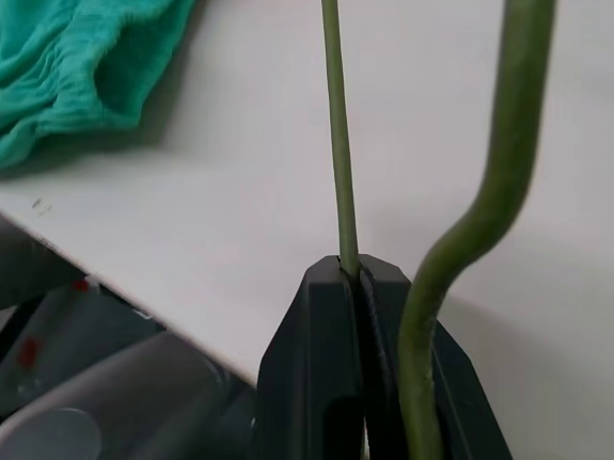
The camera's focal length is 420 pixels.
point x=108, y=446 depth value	10.4 in
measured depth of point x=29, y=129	6.1 in
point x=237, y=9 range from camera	7.0 in
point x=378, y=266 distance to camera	3.3 in
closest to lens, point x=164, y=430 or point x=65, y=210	Point x=65, y=210
